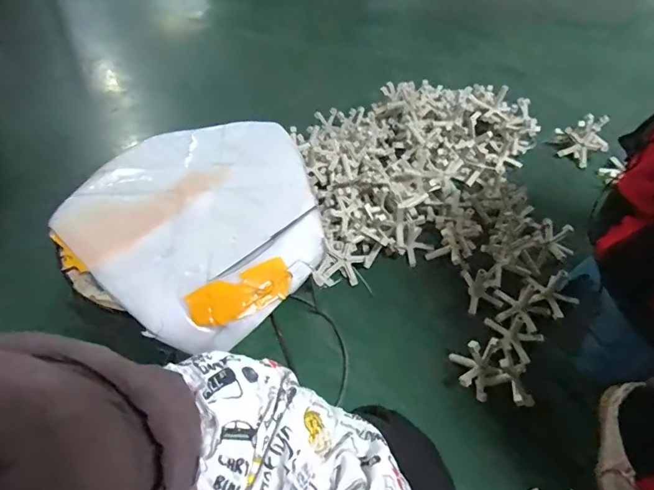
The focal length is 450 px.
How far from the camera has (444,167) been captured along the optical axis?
107.8cm

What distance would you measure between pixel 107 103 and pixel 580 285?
1.52 meters

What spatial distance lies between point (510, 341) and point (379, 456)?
0.62 metres

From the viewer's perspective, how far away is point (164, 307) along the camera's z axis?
0.44m

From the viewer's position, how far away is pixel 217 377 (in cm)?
28.9

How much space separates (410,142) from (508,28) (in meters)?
1.22

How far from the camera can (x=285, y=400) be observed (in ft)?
1.01

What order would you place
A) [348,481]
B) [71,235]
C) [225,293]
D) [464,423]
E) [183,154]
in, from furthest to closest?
[464,423], [183,154], [71,235], [225,293], [348,481]

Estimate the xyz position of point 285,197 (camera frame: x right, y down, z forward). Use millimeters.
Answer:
(-48, -55, 515)

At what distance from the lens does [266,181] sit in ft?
1.74

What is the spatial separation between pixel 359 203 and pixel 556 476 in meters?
0.65

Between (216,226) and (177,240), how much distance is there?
4.5cm

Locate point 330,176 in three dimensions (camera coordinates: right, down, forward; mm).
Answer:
(8, -162, 1068)

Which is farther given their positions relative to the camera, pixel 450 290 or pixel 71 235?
pixel 450 290

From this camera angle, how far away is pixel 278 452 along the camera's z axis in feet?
0.93

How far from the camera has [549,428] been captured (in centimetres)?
76.1

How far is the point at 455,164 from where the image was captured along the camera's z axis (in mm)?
1081

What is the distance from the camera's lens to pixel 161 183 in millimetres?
552

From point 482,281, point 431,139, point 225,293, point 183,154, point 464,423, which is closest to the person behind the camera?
point 225,293

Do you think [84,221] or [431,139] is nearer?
[84,221]

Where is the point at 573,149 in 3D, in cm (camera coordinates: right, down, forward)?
(63.8, -24.7, 116.2)

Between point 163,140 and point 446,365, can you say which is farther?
point 446,365

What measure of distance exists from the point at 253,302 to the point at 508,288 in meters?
0.69
